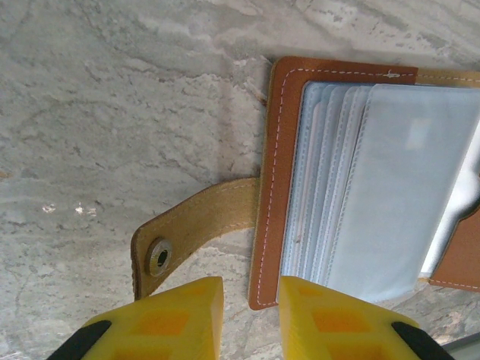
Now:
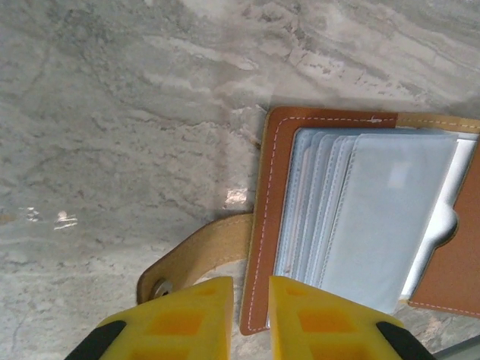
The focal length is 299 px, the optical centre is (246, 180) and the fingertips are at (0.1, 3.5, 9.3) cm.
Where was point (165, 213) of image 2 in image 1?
[167, 175]
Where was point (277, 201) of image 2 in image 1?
[285, 163]
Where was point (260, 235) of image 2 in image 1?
[268, 200]
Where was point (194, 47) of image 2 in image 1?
out of view
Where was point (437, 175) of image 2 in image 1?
[462, 134]
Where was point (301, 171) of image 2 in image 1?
[310, 129]
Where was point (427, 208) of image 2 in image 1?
[451, 173]
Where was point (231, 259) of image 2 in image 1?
[237, 227]
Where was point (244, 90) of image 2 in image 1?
[248, 38]
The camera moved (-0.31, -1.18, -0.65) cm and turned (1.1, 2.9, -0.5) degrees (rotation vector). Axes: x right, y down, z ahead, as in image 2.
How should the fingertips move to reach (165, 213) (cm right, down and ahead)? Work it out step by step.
Match in image 1: (167, 175)
Lens distortion: small
Corrected for the turn = (167, 175) rotated by (-1.1, -2.9, 0.5) degrees = (151, 180)
Shift in y = 180 - 213 = -33 px
Pixels from centre = 180 - 180 = 0 px
Depth = (focal length * move down - pixels from centre * move ahead) / shift = (299 * (-1.18) - 0 * (-0.65)) / (-33) = (-352.82 - 0) / (-33) = -352.82 / (-33) = 10.7 cm
Right of the camera = (x - centre x) * depth / focal length = (165 - 246) * 10.7 / 299 = -2.9 cm
Down from the camera = (y - centre y) * depth / focal length = (213 - 180) * 10.7 / 299 = 1.2 cm
Offset = (right, down, depth) - fingertips = (-2.9, 1.2, 10.7) - (0.1, 3.5, 9.3) = (-3.0, -2.3, 1.4) cm
Between the fingers? no
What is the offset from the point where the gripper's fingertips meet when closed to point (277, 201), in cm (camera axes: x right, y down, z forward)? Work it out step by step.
Match in image 1: (285, 163)
Lens distortion: small
Corrected for the turn = (285, 163) rotated by (-1.1, -2.9, 0.5) degrees = (270, 169)
Shift in y = 169 - 201 = -32 px
Pixels from centre = 169 - 180 = -11 px
Depth = (focal length * move down - pixels from centre * move ahead) / shift = (299 * (-1.18) - (-11) * (-0.65)) / (-32) = (-352.82 - 7.15) / (-32) = -359.97 / (-32) = 11.2 cm
Right of the camera = (x - centre x) * depth / focal length = (277 - 246) * 11.2 / 299 = 1.2 cm
Down from the camera = (y - centre y) * depth / focal length = (201 - 180) * 11.2 / 299 = 0.8 cm
Offset = (right, down, depth) - fingertips = (1.2, 0.8, 11.2) - (0.1, 3.5, 9.3) = (1.1, -2.7, 1.9) cm
Between the fingers? no
